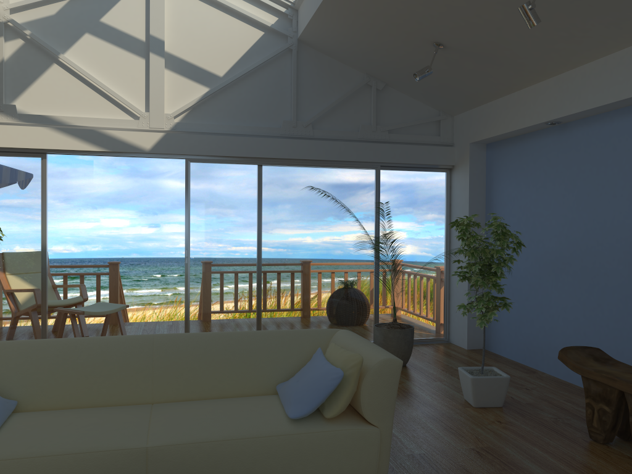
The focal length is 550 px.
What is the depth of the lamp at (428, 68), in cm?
474.4
